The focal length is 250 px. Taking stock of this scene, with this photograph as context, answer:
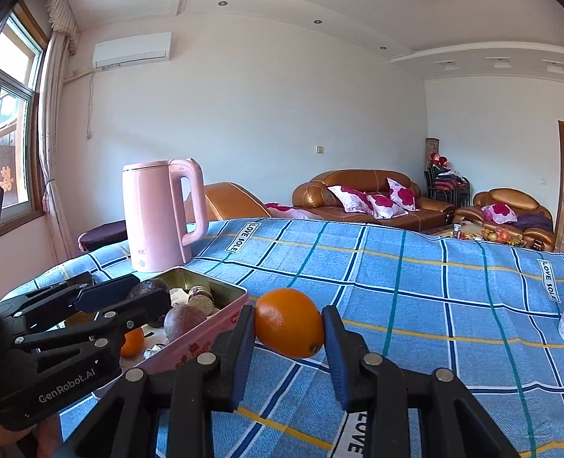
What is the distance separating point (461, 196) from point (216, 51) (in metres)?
3.883

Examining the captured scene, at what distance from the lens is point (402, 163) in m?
3.498

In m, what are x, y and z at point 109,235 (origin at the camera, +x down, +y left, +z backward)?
(0.019, 1.302, -1.517)

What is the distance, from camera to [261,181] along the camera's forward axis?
2.586m

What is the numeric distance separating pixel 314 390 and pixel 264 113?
104.93 inches

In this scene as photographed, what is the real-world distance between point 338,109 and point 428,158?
192.9 cm

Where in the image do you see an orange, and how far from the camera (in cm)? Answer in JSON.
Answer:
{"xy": [288, 327], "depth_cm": 10.4}

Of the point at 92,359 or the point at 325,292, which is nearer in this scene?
the point at 92,359

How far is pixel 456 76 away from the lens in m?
2.874

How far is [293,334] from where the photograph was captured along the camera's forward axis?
10.3 centimetres

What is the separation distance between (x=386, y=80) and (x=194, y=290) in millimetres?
4118

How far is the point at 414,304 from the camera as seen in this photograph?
11.01 inches

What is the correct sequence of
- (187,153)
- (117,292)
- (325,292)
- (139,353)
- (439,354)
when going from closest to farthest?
1. (117,292)
2. (439,354)
3. (139,353)
4. (325,292)
5. (187,153)

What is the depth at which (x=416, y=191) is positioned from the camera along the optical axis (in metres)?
3.203

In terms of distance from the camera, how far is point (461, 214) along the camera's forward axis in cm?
260.6

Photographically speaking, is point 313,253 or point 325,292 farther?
point 313,253

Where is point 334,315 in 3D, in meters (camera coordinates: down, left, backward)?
(0.039, -0.024, -0.104)

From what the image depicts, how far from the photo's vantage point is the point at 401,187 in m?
2.902
